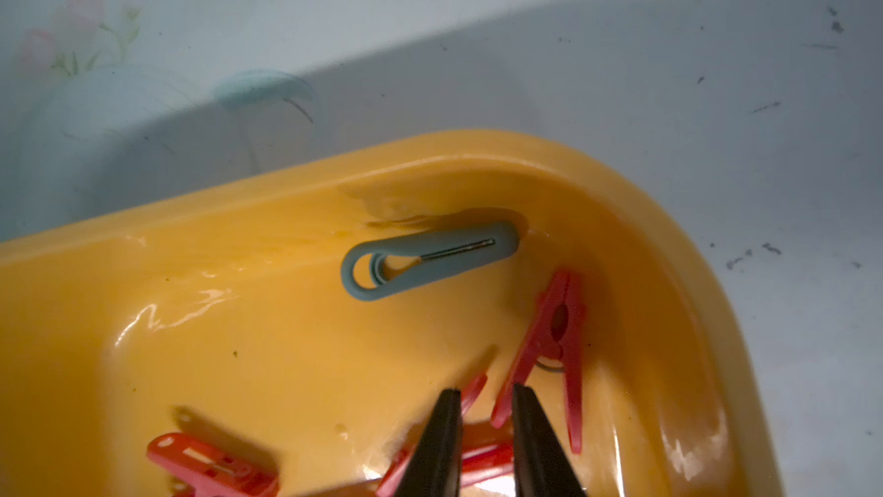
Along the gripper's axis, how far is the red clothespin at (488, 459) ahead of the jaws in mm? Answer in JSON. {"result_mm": 10}
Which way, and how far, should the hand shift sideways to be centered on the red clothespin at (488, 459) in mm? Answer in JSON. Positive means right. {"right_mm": 3}
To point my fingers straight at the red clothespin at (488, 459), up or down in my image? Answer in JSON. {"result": "down"}
